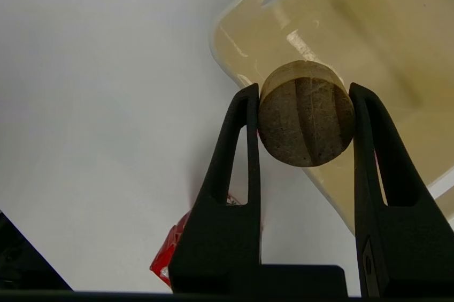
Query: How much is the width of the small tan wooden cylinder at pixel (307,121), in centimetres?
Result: 3.1 cm
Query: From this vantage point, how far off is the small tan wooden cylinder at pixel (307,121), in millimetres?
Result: 111 mm
